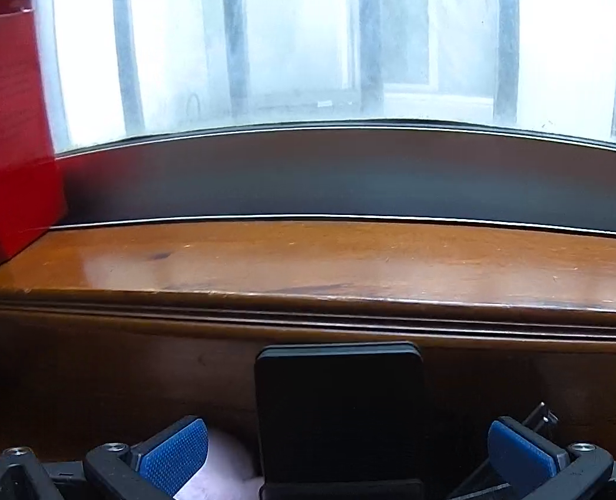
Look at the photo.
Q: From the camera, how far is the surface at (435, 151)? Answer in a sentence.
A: From where the picture was taken, the surface at (435, 151) is about 27.4cm away.
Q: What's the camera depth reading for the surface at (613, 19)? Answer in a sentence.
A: The surface at (613, 19) has a depth from the camera of 28.2cm.
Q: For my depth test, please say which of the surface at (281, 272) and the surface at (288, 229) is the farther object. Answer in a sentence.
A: Of the surface at (281, 272) and the surface at (288, 229), the more remote from the camera is the surface at (288, 229).
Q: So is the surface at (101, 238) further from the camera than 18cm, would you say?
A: Yes.
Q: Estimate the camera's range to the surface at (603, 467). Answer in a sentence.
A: The distance between the lens and the surface at (603, 467) is 7.2cm.
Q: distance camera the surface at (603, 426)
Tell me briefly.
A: The surface at (603, 426) is at a depth of 15.8cm.
